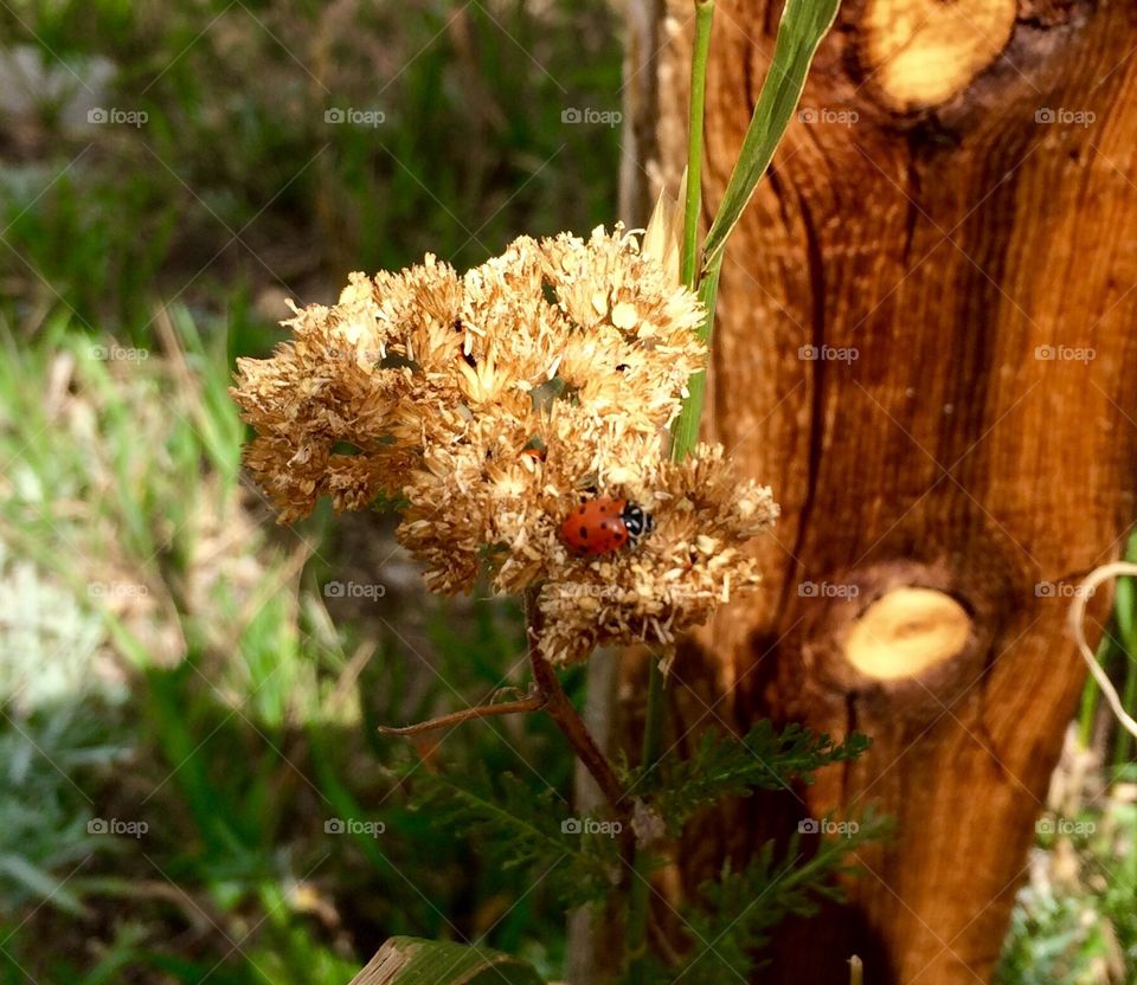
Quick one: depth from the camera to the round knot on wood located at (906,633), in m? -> 0.191 m from the camera.
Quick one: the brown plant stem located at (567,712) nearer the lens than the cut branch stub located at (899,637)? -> yep
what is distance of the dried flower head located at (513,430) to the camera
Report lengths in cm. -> The depth is 13.8 cm.
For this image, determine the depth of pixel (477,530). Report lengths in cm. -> Pixel (477,530) sits about 13.5 cm away.
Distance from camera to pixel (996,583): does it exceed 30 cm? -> nope
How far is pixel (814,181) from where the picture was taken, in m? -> 0.172 m or so.
